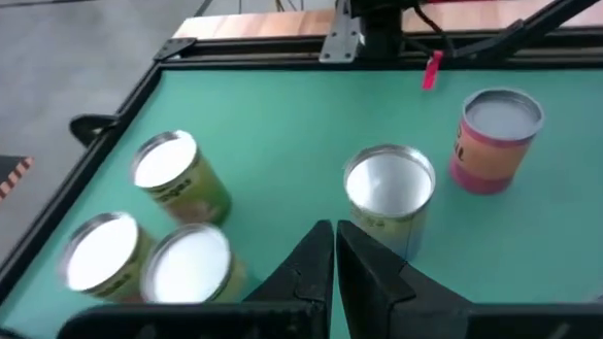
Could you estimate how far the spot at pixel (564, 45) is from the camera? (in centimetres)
42.0 centimetres
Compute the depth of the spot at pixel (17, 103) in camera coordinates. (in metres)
2.244 metres
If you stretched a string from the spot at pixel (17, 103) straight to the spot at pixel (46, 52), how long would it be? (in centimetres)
60.9 centimetres
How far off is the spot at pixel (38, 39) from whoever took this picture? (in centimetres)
276.8 centimetres
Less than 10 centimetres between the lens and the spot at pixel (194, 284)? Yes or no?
no
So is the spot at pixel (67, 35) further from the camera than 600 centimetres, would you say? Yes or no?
no
